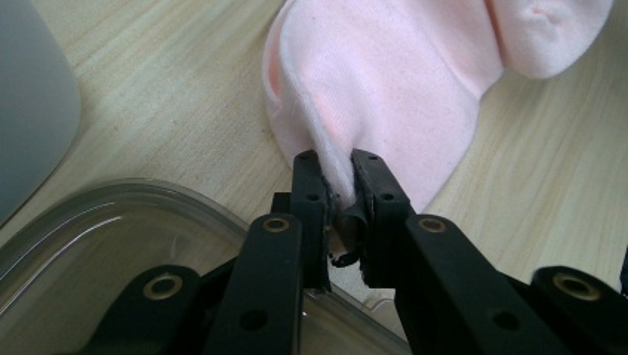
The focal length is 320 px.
Work out how far the spot at pixel column 622, row 170 is from the camera's viewpoint. In mm, please.
160 millimeters
How much distance separates the camera from the spot at pixel column 529, row 216 (mm)?
138 millimeters
Tell me how much more distant the spot at pixel column 609, row 95 is than the pink sock at column 385, row 82. In mm, please.
59 millimeters
Which has more distance from the camera: the spot at pixel column 434, row 82 or the spot at pixel column 61, row 213?
the spot at pixel column 434, row 82
Q: distance between the pink sock at column 385, row 82 and the spot at pixel column 532, row 129 (mm)?
88 millimeters
What is the true 3D distance from the spot at pixel column 609, row 95 to the spot at pixel column 434, row 82 (mm)?
126 millimeters
